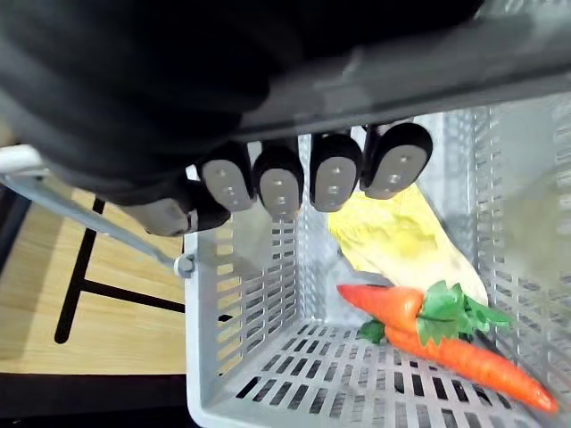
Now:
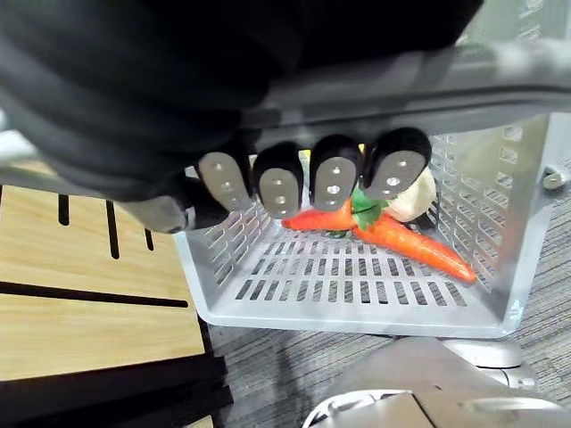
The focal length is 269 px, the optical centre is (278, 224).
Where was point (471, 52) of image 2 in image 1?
moved
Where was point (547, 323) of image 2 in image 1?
out of view
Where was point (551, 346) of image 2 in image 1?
out of view
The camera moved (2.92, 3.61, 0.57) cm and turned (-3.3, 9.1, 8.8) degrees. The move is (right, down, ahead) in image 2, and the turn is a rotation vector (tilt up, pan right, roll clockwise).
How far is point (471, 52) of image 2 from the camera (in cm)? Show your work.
Same point in image 1: it moved, so can't triangulate
Depth: about 5.5 cm
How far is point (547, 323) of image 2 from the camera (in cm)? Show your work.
Same point in image 1: out of view, so can't triangulate
Depth: about 56.5 cm
